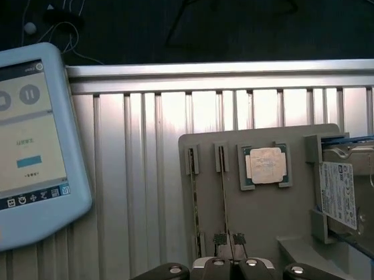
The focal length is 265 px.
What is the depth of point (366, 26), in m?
1.201
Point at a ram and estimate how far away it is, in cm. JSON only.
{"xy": [224, 198], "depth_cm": 33.0}
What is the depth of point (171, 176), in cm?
34.1
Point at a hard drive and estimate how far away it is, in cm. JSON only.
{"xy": [361, 198], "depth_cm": 23.0}
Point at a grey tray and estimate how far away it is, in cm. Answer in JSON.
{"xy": [294, 231], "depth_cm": 33.6}
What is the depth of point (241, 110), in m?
0.346
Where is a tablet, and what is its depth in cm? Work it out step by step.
Location: (33, 143)
Edge pixels: (46, 43), (46, 237)
Apparent size = 237 - 43 = 194 px
Physical size: about 23.0 cm
Distance from the camera = focal length * physical size / apparent size = 265 * 23.0 / 194 = 31.4 cm
